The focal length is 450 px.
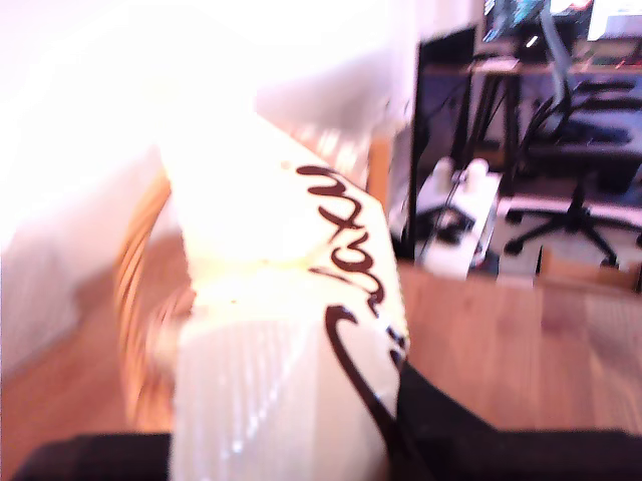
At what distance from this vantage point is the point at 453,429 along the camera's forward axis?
7.7cm

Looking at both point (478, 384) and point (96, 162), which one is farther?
point (96, 162)

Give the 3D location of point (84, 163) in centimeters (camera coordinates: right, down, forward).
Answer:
(-32.8, -11.1, 61.5)

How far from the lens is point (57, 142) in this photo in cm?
58.0

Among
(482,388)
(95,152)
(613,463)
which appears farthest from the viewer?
(95,152)

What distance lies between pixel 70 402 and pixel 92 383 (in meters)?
0.03

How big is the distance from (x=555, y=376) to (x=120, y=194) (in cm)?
61.6

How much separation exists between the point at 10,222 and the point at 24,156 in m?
0.08

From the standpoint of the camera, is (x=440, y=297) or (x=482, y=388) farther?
(x=440, y=297)

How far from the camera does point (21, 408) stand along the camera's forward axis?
492 mm

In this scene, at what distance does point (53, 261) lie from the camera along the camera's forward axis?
597 mm

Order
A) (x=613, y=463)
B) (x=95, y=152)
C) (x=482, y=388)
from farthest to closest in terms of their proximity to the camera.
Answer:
(x=95, y=152) → (x=482, y=388) → (x=613, y=463)

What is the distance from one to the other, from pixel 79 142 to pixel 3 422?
348 millimetres

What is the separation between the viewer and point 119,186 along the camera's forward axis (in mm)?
668

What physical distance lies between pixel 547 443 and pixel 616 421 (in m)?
0.46

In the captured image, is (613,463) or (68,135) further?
(68,135)

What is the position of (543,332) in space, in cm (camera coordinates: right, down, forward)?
(26.2, 10.5, 55.5)

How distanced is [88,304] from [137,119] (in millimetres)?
279

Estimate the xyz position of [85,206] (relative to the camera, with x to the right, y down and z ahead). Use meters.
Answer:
(-0.332, -0.054, 0.626)

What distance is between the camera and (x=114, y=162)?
0.66 meters

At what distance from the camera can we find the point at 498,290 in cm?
65.4

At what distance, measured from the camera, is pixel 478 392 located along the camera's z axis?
18.45 inches

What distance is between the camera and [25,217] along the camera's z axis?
55.7cm
